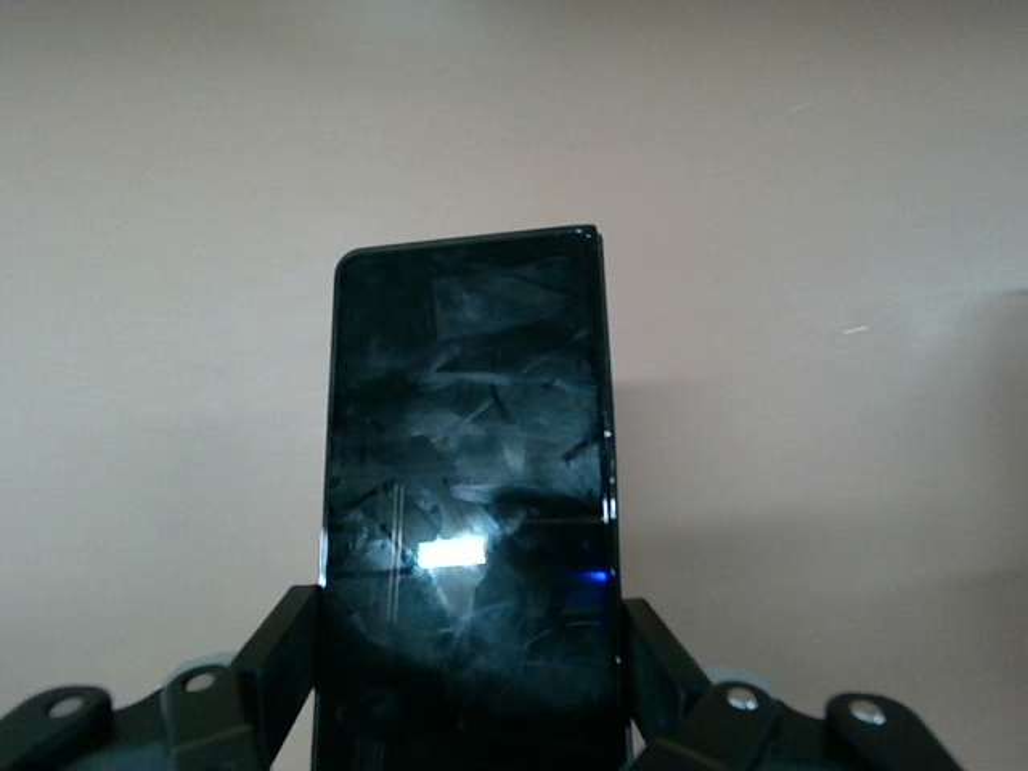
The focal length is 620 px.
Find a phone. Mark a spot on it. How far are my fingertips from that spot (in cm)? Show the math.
Where the fingertips would meet: at (477, 614), depth ≈ 16.4 cm
Phone: at (469, 646), depth ≈ 13.7 cm
Ahead = object depth − fingertip depth = 13.7 − 16.4 = -2.7 cm
Right of the fingertips ≈ 0.0 cm
Down from the fingertips ≈ -0.2 cm
Straight-line distance = √(ahead² + right² + down²) = √((-2.7)² + 0.0² + (-0.2)²) = 2.7 cm
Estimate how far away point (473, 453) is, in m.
0.15
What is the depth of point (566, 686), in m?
0.13
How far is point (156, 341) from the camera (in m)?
0.34
